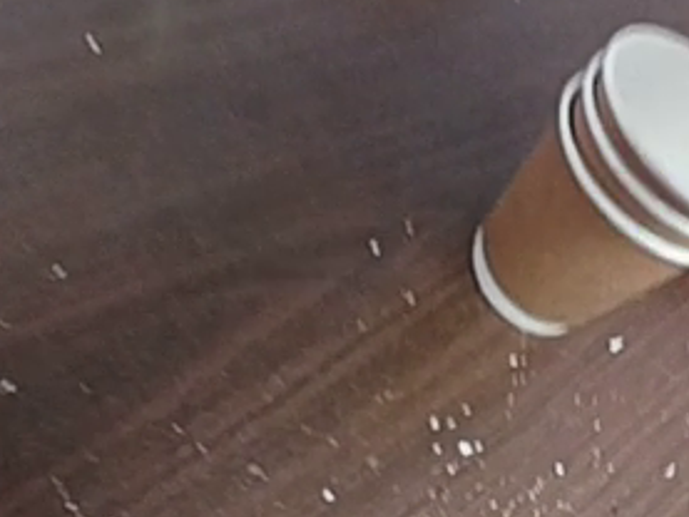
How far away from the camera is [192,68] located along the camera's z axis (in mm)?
361

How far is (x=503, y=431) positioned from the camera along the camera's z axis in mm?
328

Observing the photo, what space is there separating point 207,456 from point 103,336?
55mm

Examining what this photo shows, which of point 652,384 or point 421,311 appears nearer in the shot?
point 421,311

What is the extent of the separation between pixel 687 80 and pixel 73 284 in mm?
238

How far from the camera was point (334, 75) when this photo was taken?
39.1 cm

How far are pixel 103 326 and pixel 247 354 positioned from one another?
0.05 meters

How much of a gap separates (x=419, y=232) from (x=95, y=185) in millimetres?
139

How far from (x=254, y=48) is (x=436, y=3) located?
12.5 cm

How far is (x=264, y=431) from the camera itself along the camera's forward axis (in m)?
0.29

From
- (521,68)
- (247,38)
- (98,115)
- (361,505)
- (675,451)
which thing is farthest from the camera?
(521,68)

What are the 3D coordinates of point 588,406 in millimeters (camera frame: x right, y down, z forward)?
(106, 65, 350)

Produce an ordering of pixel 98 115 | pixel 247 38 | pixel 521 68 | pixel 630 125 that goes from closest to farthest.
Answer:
pixel 630 125, pixel 98 115, pixel 247 38, pixel 521 68

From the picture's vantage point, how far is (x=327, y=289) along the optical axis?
0.33m

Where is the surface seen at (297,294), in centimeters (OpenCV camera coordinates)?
(-1.8, 1.4, 32.4)

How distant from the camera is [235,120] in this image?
1.168ft

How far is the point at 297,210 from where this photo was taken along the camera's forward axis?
0.34m

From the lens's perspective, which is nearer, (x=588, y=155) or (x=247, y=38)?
(x=588, y=155)

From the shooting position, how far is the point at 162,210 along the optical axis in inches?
12.60

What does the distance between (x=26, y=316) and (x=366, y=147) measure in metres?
0.17

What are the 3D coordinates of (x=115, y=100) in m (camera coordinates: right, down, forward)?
(-0.096, -0.066, 0.337)

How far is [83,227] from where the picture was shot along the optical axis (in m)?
0.30
